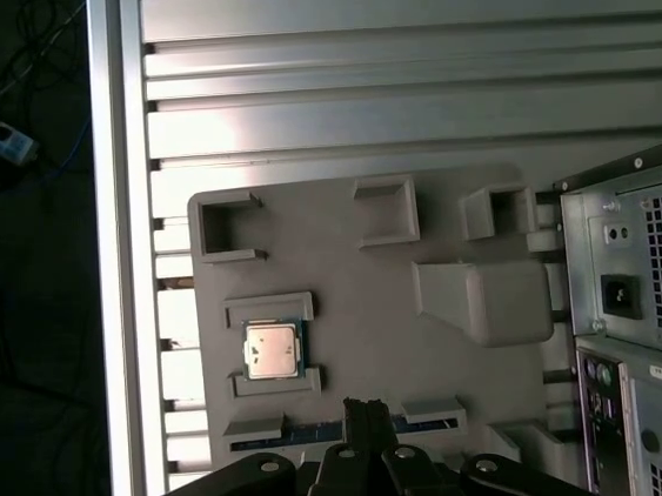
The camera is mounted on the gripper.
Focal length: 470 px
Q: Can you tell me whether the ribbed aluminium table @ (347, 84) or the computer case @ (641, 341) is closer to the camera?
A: computer case
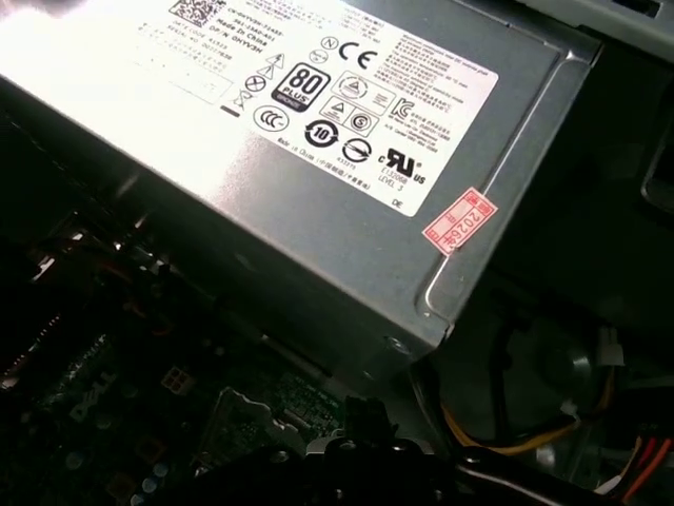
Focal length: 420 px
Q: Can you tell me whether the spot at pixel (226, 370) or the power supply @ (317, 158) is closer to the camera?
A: power supply @ (317, 158)
